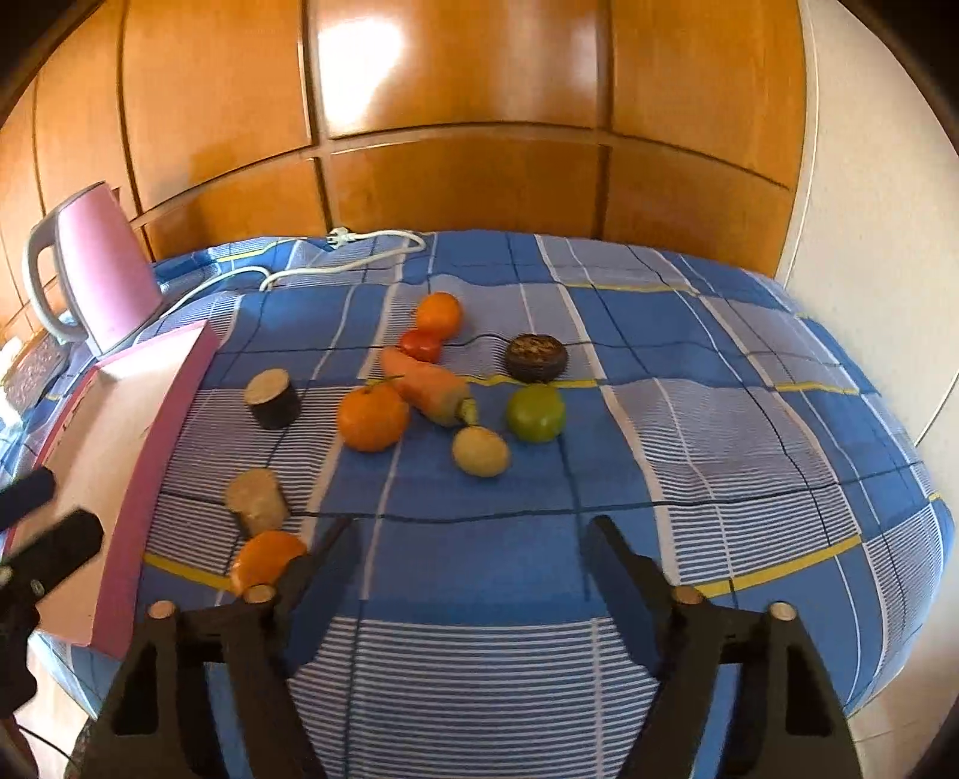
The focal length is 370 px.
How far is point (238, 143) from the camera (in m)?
0.344
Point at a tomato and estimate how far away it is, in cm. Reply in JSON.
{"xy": [421, 344], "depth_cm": 25.4}
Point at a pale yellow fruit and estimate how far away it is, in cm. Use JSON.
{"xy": [480, 453], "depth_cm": 17.9}
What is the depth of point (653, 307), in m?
0.312
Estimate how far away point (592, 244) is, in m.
0.433
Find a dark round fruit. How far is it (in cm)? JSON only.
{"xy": [534, 358], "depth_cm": 23.5}
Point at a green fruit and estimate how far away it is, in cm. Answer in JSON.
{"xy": [534, 409], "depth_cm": 19.3}
